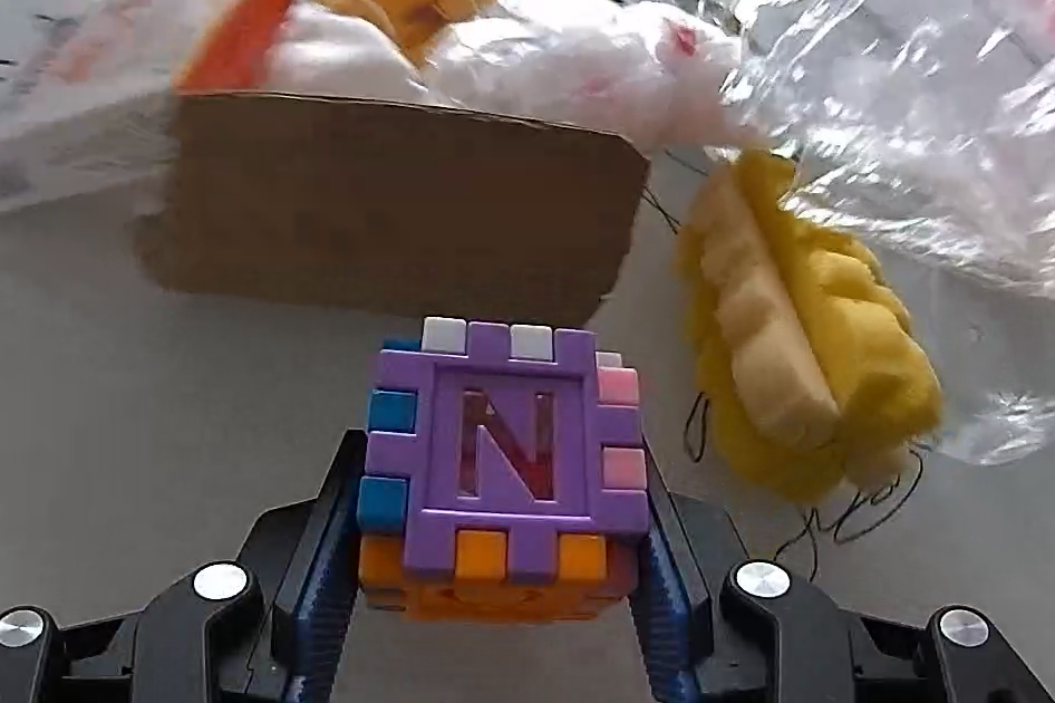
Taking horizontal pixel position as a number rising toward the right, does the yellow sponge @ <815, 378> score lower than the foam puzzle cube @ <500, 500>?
no
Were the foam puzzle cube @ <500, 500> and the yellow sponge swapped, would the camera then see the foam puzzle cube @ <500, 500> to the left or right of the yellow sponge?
right
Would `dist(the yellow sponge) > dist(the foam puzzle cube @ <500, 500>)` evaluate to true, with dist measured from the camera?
yes
